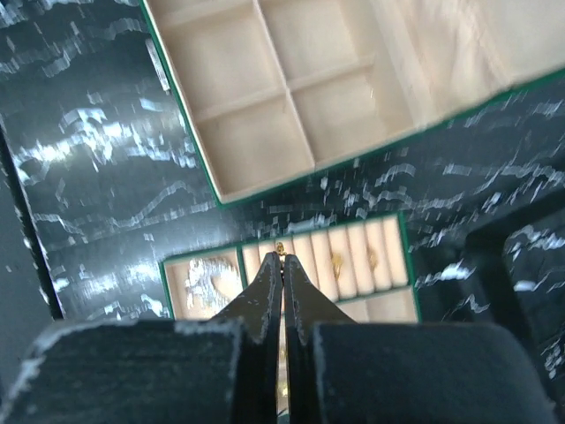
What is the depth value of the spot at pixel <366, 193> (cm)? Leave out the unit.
32.8
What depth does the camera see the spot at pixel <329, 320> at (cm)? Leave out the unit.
7.8
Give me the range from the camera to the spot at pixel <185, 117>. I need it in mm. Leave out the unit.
253
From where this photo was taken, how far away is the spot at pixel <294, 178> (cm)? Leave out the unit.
25.8
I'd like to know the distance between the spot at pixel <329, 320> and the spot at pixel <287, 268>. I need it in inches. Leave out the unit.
1.8
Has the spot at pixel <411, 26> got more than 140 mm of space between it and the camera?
yes
